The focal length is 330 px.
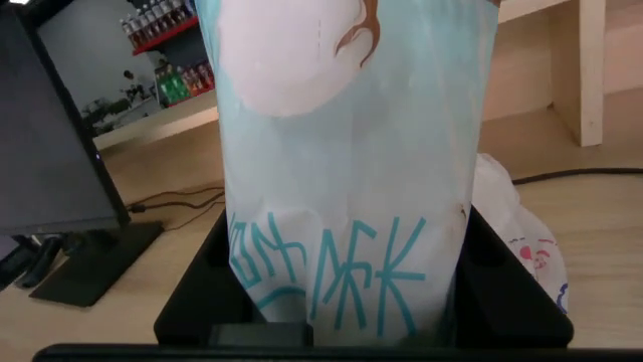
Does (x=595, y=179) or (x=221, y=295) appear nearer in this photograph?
(x=221, y=295)

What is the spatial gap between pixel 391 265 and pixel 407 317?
0.043ft

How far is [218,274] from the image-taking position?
0.078 meters

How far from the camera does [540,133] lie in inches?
15.86

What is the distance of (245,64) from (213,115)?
0.428m

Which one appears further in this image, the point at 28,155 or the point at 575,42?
the point at 28,155

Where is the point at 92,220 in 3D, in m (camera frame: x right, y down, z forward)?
(-0.317, 0.057, 0.455)

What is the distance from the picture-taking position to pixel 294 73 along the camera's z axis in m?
0.062

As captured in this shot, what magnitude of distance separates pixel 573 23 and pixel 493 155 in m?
0.154

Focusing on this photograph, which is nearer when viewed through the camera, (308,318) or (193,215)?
(308,318)

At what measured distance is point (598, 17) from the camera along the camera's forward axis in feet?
0.958

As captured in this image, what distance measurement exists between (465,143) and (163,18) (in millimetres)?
2112

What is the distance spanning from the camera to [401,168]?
6.4 cm

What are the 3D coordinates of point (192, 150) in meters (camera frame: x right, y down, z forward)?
(-0.255, -0.059, 0.653)

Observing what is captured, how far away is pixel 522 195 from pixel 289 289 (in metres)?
0.341

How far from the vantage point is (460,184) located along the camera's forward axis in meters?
0.068

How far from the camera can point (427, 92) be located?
6.2cm

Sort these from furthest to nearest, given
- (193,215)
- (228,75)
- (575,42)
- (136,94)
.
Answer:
(136,94), (193,215), (575,42), (228,75)

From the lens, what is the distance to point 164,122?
53.8cm

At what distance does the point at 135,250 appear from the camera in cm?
56.4

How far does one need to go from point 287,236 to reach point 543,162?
0.390 metres

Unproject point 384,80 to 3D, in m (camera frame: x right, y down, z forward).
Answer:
(0.012, -0.018, 0.060)

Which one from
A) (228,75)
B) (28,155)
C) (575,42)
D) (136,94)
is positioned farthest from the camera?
(136,94)
